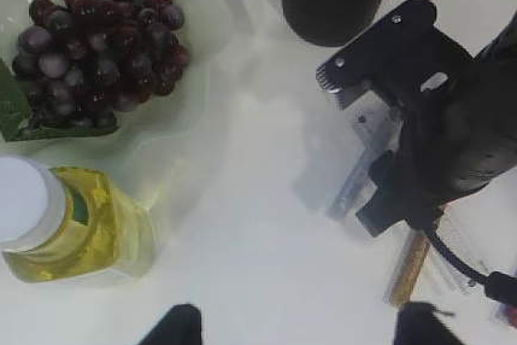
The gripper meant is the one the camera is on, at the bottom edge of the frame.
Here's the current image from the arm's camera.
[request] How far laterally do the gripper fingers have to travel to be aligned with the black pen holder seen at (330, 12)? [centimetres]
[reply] Relative to the jaws, the side-to-side position of the black pen holder seen at (330, 12) is 2.7 cm right.
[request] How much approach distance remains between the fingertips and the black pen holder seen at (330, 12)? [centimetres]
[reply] The axial distance from the jaws to the black pen holder seen at (330, 12) is 35.4 cm.
